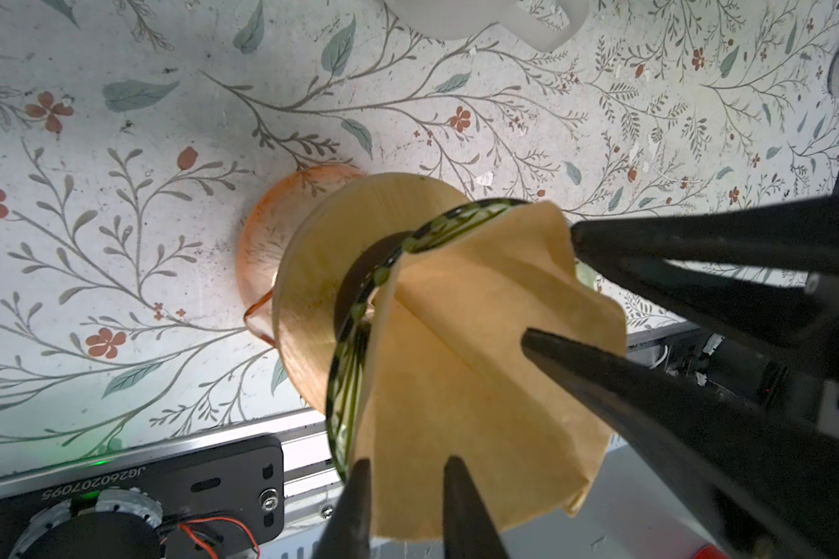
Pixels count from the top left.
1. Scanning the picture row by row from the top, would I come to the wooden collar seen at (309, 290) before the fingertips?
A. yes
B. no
A. yes
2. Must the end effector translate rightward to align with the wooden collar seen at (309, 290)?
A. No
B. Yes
A. No
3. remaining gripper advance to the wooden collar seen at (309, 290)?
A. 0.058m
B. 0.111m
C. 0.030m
A. 0.058m
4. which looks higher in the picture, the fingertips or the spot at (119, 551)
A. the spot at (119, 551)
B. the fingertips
B. the fingertips
